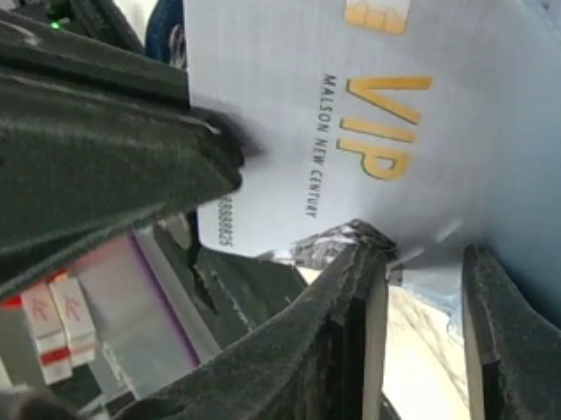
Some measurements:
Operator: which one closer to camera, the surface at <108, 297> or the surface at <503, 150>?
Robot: surface at <503, 150>
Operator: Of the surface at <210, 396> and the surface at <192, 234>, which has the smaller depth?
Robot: surface at <210, 396>
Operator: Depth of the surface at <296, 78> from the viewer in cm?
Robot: 11.8
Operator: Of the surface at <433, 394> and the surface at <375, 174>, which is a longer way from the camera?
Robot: surface at <433, 394>
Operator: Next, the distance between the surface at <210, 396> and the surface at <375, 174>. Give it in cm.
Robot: 6.1
